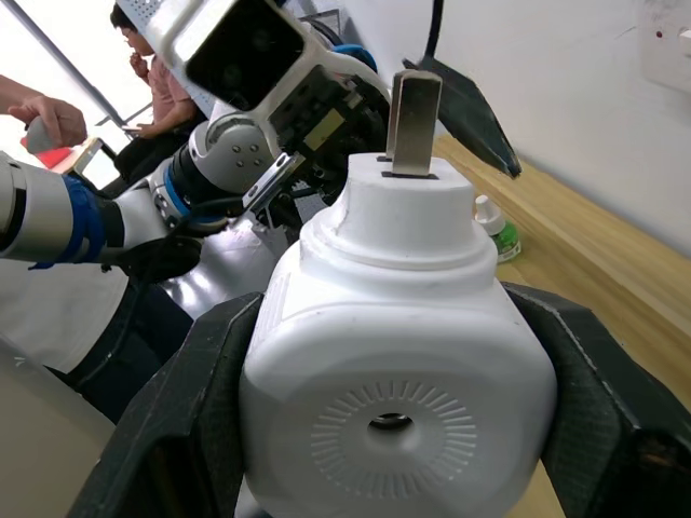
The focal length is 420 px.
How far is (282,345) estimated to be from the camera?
6.6 cm

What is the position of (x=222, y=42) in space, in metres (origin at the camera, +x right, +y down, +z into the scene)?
(-0.043, -0.075, 0.146)

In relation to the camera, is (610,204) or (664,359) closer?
(664,359)

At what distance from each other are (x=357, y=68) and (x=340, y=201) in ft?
0.439

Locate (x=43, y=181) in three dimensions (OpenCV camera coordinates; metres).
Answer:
(-0.209, -0.052, 0.288)

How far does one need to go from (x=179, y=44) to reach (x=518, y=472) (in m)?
0.159

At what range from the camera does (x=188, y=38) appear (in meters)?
0.143

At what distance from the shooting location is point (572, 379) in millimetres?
70

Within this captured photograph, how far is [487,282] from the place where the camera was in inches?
3.00

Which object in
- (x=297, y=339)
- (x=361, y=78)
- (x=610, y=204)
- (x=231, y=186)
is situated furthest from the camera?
(x=610, y=204)

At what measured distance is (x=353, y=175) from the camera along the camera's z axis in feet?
0.249

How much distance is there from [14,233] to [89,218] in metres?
0.047

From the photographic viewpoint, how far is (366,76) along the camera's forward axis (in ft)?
0.631

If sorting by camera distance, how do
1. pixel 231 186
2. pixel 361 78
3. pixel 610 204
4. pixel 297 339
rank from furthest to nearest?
pixel 610 204, pixel 231 186, pixel 361 78, pixel 297 339

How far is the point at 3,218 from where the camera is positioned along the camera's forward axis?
10.49 inches

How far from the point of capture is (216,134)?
0.281m

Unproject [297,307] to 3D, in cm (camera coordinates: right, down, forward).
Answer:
(-0.8, 0.8, 7.1)

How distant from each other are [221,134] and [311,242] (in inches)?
9.09

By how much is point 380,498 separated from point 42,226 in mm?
302

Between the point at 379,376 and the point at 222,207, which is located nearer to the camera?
the point at 379,376

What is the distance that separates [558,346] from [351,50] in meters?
0.203

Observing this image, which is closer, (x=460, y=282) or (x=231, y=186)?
(x=460, y=282)

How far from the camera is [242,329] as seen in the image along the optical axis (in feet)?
0.262
